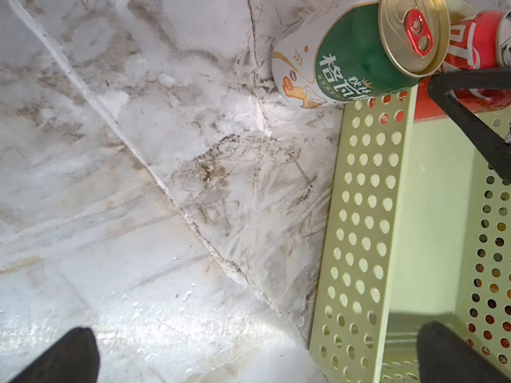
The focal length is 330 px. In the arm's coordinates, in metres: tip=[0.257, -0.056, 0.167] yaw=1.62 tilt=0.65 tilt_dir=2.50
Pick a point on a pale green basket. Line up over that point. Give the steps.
Pale green basket: pixel (441, 241)
Going straight down, the gripper lands at: (159, 235)
Offset right in the picture ~ 0.292 m
Offset up in the picture ~ -0.032 m
Picture right, in the arm's axes = (cos(yaw), sin(yaw)) = (cos(1.62), sin(1.62)) = (-0.049, 0.999)
Picture up, in the arm's axes = (-sin(yaw), cos(yaw)) = (-0.999, -0.049)
Move = offset right * picture right + offset up * picture up = 0.292 * (-0.049, 0.999) + (-0.032) * (-0.999, -0.049) = (0.018, 0.293) m
New position = tip + move = (0.257, -0.056) + (0.018, 0.293) = (0.275, 0.237) m
Distance to move = sqrt(0.018**2 + 0.293**2) = 0.294 m
Lined up to begin with (within 0.02 m)? 0.294 >= 0.02, so no
